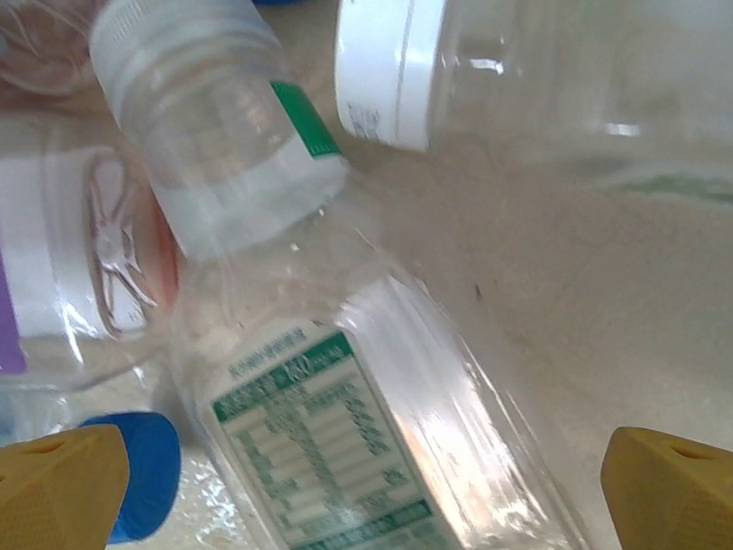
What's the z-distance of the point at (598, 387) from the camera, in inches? That's 5.1 in.
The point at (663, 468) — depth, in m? 0.076 m or so.
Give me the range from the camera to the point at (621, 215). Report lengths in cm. Close to 12.2 cm.
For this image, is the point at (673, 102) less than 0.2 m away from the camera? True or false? true
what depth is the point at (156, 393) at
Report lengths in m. Depth: 0.149 m.
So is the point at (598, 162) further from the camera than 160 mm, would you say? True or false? false
